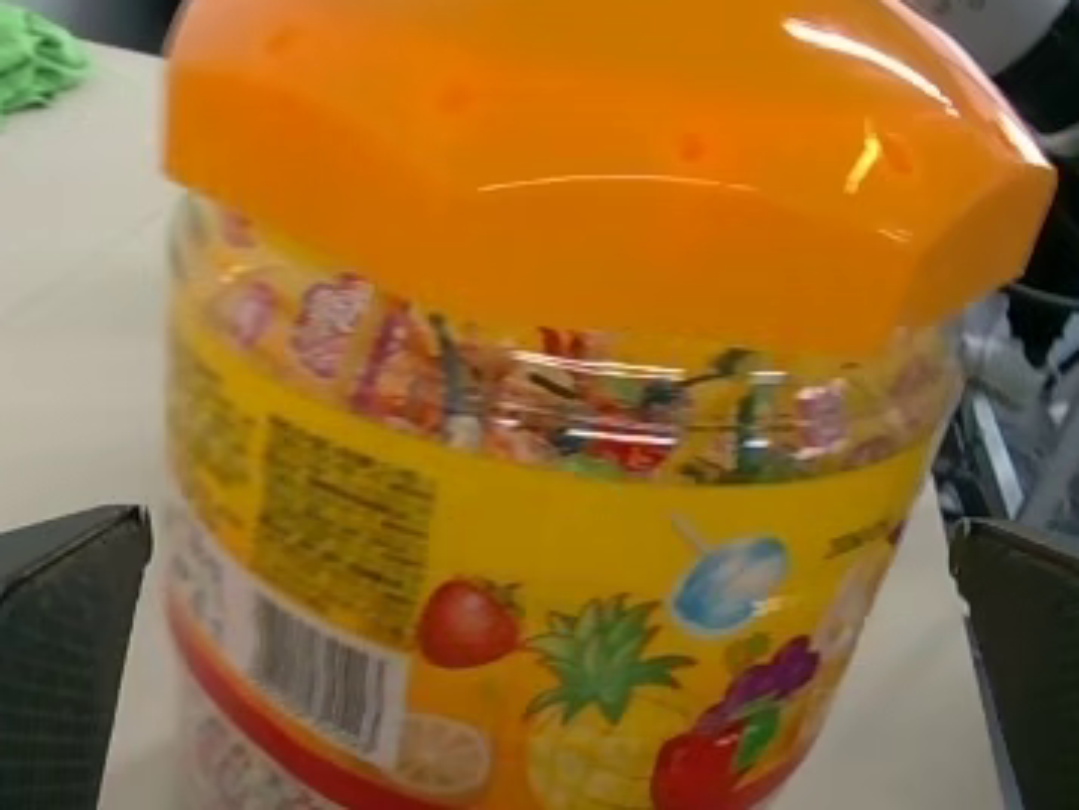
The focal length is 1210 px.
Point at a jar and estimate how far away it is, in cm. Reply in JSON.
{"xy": [554, 530], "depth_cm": 15.9}
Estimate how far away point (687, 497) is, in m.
0.157
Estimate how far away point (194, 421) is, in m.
0.187
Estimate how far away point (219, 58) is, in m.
0.162
